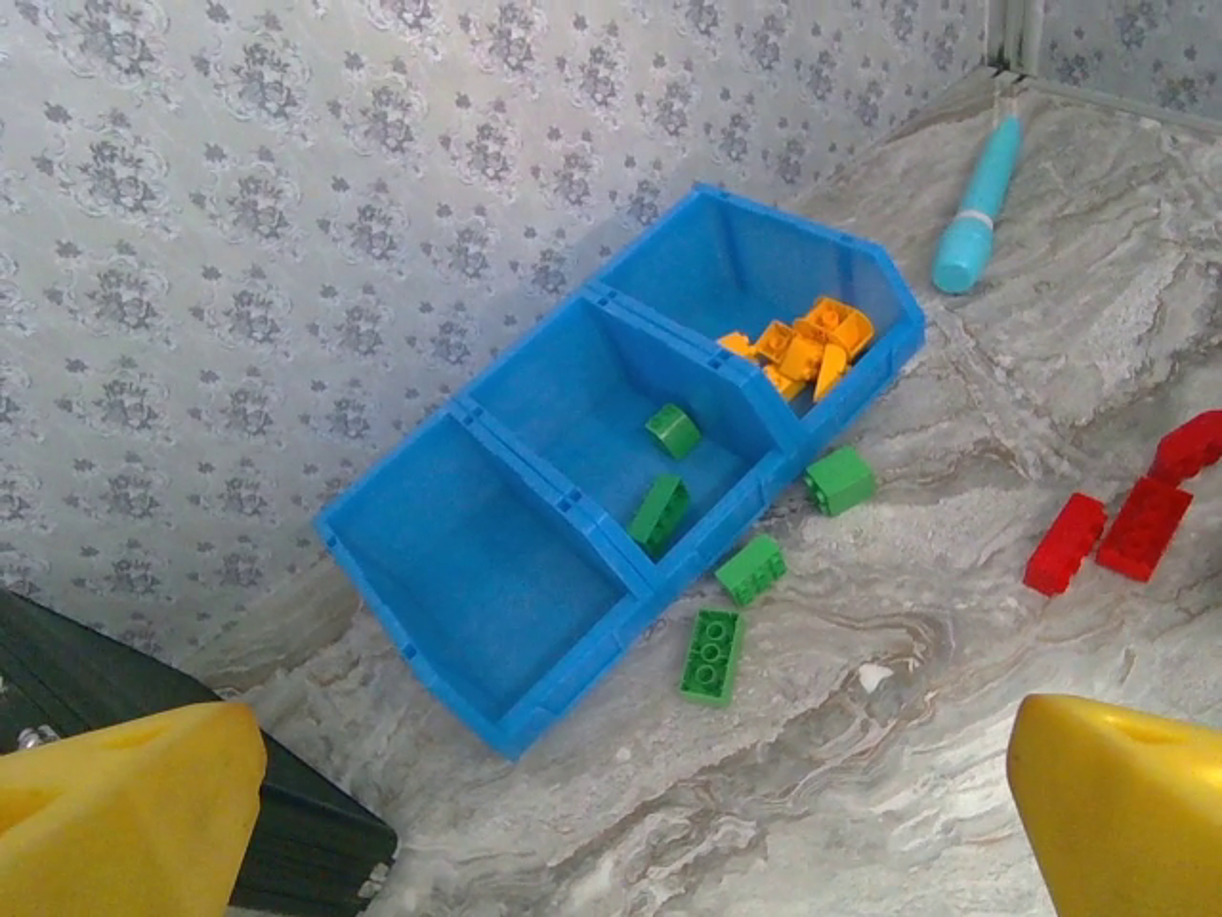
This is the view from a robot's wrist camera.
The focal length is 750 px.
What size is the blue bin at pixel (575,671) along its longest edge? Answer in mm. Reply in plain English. Roughly 456 millimetres at its longest.
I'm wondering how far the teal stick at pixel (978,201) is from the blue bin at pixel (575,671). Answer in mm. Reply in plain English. Estimated: 540 millimetres.
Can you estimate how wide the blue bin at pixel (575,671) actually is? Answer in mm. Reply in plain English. 252 millimetres, roughly.
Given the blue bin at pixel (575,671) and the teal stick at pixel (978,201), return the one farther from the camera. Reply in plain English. The more distant is the teal stick.
